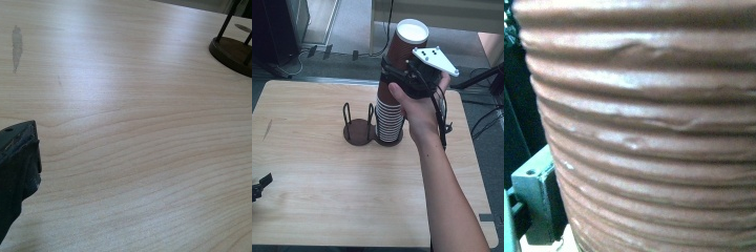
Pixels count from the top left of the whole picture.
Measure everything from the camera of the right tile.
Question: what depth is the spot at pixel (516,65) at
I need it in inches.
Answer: approximately 50.1 inches

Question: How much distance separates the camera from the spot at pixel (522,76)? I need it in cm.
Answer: approximately 130.5 centimeters

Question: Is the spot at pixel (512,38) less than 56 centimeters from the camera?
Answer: no

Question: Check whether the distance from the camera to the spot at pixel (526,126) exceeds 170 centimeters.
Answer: no

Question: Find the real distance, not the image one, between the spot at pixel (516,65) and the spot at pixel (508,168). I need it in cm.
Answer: approximately 53.0 centimeters

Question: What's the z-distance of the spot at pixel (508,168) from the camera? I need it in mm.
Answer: approximately 1275 millimeters

